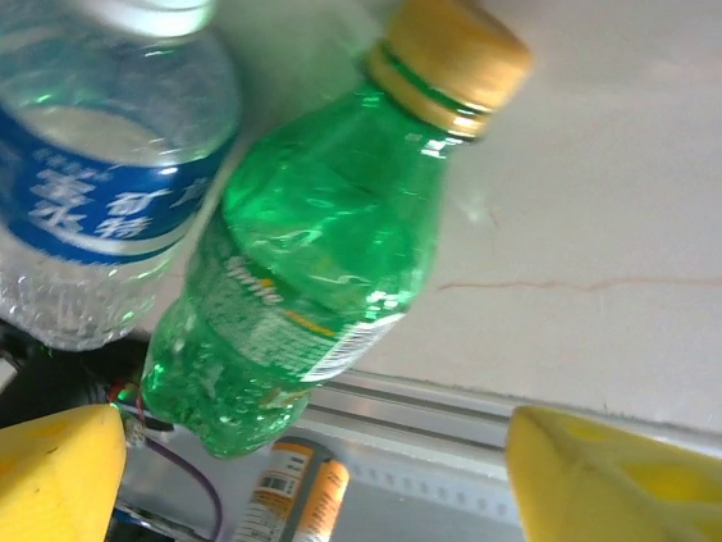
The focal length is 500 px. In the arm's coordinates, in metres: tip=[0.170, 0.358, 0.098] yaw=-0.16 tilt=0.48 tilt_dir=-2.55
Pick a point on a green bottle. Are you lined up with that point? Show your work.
Green bottle: at (312, 264)
Where the gripper would land: (370, 296)
Gap right in the image ≈ -0.014 m
Gap up in the image ≈ 0.007 m
Image right, in the arm's axes = (cos(yaw), sin(yaw)) = (cos(-0.16), sin(-0.16)) = (0.987, -0.159)
Image up, in the arm's axes = (-sin(yaw), cos(yaw)) = (0.159, 0.987)
Move = gap right × image right + gap up × image up = -0.014 × (0.987, -0.159) + 0.007 × (0.159, 0.987) = (-0.013, 0.009) m
New position = tip + move = (0.170, 0.358) + (-0.013, 0.009) = (0.157, 0.367) m
Distance to move = √((-0.013)² + 0.009²) = 0.016 m
Lined up (within 0.02 m)? 0.016 < 0.02, so yes
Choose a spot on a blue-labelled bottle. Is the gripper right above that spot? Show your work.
Blue-labelled bottle: at (95, 174)
Where the gripper would land: (370, 296)
Gap right in the image ≈ -0.058 m
Gap up in the image ≈ 0.027 m
Image right, in the arm's axes = (cos(yaw), sin(yaw)) = (cos(-0.16), sin(-0.16)) = (0.987, -0.159)
Image up, in the arm's axes = (-sin(yaw), cos(yaw)) = (0.159, 0.987)
Move = gap right × image right + gap up × image up = -0.058 × (0.987, -0.159) + 0.027 × (0.159, 0.987) = (-0.053, 0.036) m
New position = tip + move = (0.170, 0.358) + (-0.053, 0.036) = (0.117, 0.394) m
Distance to move = √((-0.053)² + 0.036²) = 0.064 m
Lined up (within 0.02 m)? 0.064 ≥ 0.02, so no
